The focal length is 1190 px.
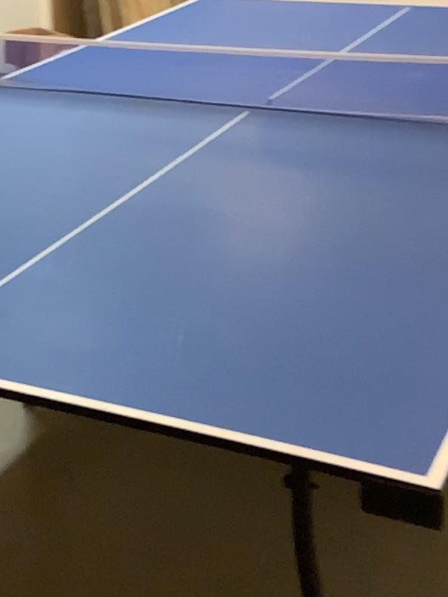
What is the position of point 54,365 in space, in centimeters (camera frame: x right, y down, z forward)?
(-23, 9, 161)

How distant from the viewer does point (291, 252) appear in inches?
76.7

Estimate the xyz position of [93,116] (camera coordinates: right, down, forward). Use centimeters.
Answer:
(-30, -42, 270)

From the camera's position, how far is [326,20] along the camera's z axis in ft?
9.98

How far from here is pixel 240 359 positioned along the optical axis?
162 cm

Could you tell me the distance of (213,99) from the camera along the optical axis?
8.90 ft

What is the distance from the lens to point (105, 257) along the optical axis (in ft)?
6.38

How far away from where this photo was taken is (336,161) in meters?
2.37

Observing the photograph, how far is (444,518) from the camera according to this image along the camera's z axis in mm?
2611

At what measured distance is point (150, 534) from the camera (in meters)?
2.54

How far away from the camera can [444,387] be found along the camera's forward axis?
5.01 ft
